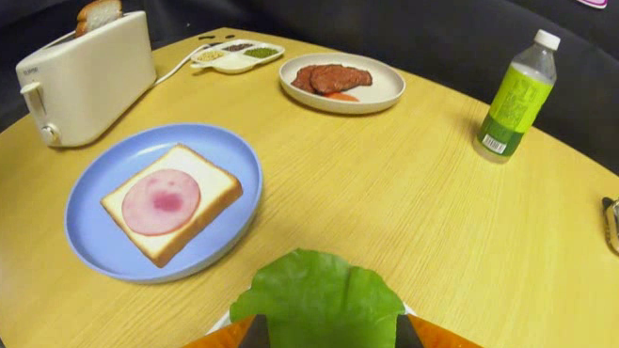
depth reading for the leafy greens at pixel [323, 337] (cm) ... 14.8
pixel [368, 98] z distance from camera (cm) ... 45.3
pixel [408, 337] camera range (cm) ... 11.2
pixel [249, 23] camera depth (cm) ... 75.7
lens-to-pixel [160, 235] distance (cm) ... 22.4
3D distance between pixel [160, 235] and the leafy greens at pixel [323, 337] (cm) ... 15.6
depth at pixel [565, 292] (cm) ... 20.6
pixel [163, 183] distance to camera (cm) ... 26.1
